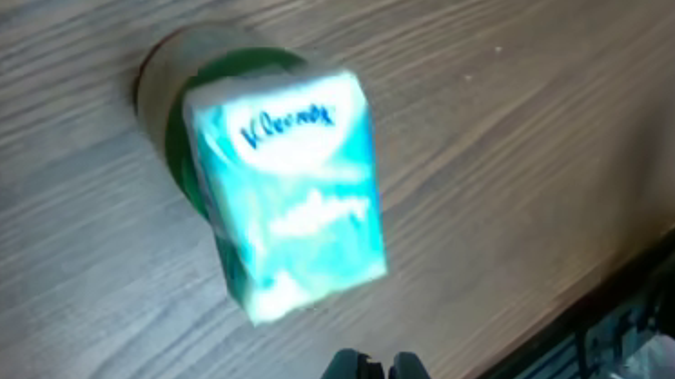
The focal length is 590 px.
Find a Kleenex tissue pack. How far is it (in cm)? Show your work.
Location: (276, 126)
Edge pixels: (207, 208), (374, 172)
Span in the image = √((374 − 207)² + (208 − 172)²) = 171 px
Real span ≈ 5.3 cm
Depth = focal length × real span ÷ span in the image = 590 × 5.3 ÷ 171 = 18.3 cm
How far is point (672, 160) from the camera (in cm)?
47.9
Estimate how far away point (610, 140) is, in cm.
42.9
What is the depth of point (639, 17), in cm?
39.7
